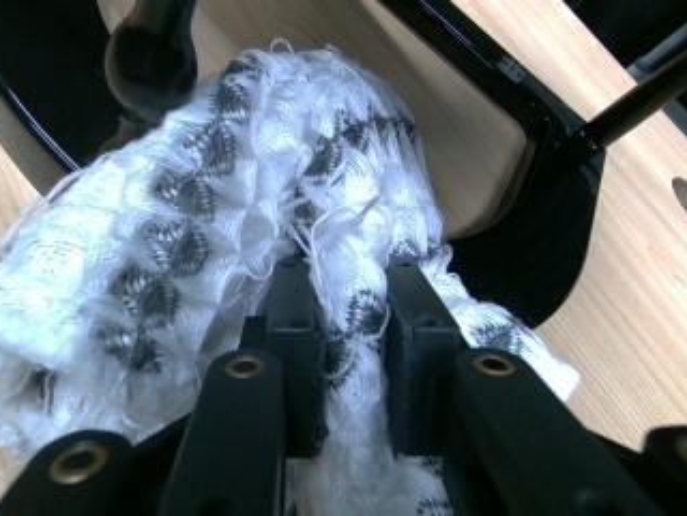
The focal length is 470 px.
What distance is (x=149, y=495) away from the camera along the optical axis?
2.22 inches

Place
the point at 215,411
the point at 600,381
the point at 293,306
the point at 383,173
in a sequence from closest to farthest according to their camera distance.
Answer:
the point at 215,411, the point at 293,306, the point at 383,173, the point at 600,381

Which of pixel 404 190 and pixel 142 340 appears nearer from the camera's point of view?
pixel 142 340

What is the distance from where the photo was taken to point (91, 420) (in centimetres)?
7.0

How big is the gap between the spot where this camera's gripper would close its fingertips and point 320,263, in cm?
2.3

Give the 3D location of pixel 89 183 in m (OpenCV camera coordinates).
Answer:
(-0.046, -0.013, 0.080)

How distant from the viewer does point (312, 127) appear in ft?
0.331

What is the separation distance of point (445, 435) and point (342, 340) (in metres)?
0.022

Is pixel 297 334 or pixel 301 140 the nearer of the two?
pixel 297 334

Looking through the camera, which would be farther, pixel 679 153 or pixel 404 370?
pixel 679 153

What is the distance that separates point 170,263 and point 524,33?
32.8 cm

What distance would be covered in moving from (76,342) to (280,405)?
34mm

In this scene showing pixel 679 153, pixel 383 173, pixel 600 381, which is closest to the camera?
pixel 383 173

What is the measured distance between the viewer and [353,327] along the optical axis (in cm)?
8.3

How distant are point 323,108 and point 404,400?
65mm

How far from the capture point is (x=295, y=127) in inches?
3.89

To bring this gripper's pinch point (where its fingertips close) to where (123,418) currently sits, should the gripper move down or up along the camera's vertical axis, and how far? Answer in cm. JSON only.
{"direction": "down", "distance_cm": 2.0}

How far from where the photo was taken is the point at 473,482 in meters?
0.066

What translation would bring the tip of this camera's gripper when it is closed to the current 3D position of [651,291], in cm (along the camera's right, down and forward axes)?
(15.0, 1.0, 12.7)

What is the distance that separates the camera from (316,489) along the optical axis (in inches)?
3.08

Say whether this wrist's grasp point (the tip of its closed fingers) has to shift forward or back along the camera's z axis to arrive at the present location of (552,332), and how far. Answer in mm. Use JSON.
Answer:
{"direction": "forward", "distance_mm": 74}

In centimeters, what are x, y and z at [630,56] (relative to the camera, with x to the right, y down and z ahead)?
(86.1, -60.8, 148.5)

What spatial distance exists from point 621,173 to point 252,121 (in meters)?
0.271

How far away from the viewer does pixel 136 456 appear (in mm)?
55

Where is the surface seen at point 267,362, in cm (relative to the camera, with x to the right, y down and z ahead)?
(-1.1, 1.5, 6.8)

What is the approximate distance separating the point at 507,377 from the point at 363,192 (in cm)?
4.7

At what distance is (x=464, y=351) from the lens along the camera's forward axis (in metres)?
0.072
